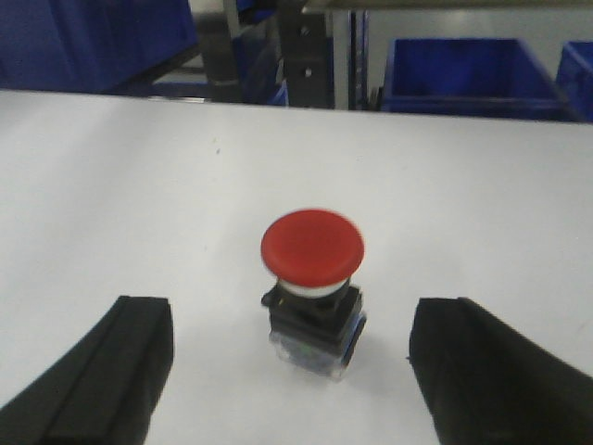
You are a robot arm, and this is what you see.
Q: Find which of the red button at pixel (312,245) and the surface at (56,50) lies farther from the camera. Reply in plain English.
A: Of the red button at pixel (312,245) and the surface at (56,50), the one farther from the camera is the surface at (56,50).
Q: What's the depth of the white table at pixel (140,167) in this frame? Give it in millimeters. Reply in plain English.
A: The distance from the camera to the white table at pixel (140,167) is 326 mm.
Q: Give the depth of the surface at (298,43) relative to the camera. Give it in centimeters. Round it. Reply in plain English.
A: The estimated depth of the surface at (298,43) from the camera is 48 cm.
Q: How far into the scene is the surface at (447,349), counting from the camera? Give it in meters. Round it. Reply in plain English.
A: The estimated depth of the surface at (447,349) from the camera is 0.09 m.
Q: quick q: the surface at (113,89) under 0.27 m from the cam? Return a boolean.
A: false
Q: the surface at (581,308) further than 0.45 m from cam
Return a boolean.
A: false
